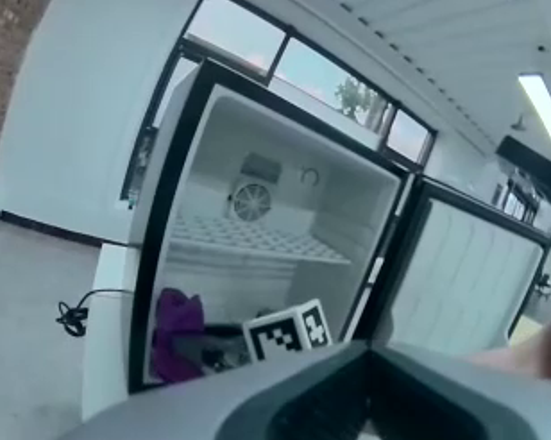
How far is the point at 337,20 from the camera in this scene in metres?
2.15

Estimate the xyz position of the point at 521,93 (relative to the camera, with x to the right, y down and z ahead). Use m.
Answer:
(2.355, -1.310, 1.790)

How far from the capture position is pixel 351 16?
7.080 feet

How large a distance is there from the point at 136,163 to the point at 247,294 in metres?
2.16

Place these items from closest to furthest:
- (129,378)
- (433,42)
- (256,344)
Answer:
(256,344)
(129,378)
(433,42)

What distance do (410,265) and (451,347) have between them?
0.778 ft

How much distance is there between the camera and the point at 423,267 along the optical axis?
43.8 centimetres

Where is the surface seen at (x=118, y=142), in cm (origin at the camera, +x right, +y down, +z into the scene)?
(-132.3, -62.1, 219.9)

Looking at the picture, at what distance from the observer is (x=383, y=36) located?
2.25 meters

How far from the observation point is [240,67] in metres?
2.39

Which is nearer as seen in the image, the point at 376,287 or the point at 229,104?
the point at 229,104

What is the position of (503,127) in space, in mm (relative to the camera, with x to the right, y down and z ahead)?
(2938, -1269, 2611)

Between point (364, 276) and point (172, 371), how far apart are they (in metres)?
0.35

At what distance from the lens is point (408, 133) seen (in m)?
3.18

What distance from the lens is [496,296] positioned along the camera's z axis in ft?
1.41

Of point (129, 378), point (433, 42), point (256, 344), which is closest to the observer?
point (256, 344)

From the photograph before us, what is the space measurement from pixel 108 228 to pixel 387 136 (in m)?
3.15

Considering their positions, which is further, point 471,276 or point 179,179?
point 471,276

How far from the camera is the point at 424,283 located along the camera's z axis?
0.45m

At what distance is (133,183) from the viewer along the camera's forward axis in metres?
2.39

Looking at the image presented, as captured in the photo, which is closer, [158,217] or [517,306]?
[158,217]

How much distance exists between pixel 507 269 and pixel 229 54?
2.67 metres

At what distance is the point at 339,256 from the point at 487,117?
3.56 m
